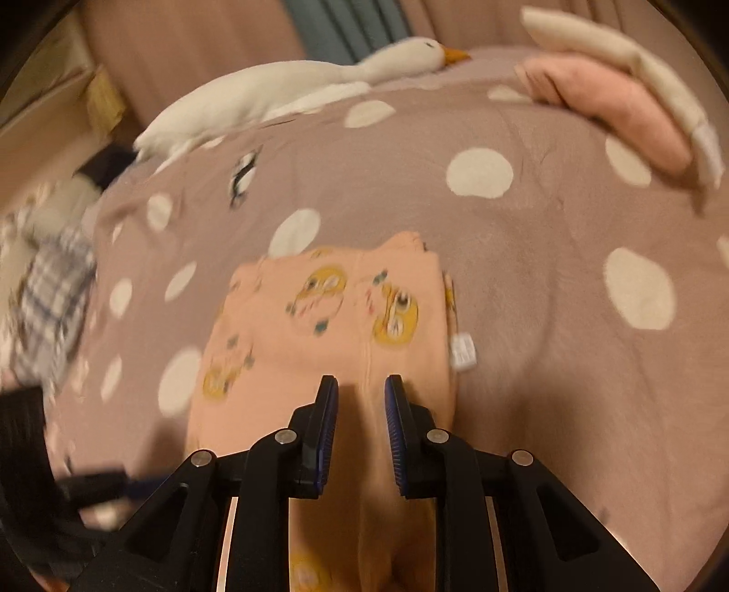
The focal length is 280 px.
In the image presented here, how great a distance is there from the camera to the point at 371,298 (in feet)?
0.540

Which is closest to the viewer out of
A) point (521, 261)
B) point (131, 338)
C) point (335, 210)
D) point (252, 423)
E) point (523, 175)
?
point (252, 423)

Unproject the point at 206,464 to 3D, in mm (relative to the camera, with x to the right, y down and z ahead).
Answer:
(-45, 43, 63)

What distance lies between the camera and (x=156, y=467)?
161 millimetres

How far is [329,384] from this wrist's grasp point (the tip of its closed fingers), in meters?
0.023

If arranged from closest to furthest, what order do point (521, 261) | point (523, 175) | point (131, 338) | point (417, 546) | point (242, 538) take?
1. point (242, 538)
2. point (417, 546)
3. point (521, 261)
4. point (523, 175)
5. point (131, 338)

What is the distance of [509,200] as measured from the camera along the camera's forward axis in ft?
0.670

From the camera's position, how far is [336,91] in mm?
417

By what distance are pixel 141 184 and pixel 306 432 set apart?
61.9 cm

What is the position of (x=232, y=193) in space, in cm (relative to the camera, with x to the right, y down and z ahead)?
(-19.9, -18.1, 36.3)

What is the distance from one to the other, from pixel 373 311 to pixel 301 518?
12.0cm

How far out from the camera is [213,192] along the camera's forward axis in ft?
1.254

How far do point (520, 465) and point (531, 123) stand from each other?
32.1 centimetres

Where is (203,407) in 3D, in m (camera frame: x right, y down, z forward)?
(-0.114, 0.067, 0.168)

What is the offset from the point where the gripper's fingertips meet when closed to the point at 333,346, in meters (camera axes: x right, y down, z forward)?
(-0.019, -0.018, 0.030)

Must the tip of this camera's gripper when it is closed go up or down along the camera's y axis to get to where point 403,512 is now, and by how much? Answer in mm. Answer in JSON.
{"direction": "down", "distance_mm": 50}

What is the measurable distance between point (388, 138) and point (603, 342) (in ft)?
0.941

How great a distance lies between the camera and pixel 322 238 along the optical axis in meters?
0.262

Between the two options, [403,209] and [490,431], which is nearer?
[490,431]

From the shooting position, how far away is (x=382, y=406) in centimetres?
12.8

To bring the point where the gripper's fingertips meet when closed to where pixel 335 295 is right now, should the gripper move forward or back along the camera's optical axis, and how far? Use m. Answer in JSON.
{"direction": "forward", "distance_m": 0.048}

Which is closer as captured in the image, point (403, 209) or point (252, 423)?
point (252, 423)

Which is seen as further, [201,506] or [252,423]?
[252,423]

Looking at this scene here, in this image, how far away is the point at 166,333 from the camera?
27.2 centimetres

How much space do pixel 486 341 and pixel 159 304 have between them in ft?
1.337

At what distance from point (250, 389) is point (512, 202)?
0.246 m

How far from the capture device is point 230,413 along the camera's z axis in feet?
0.515
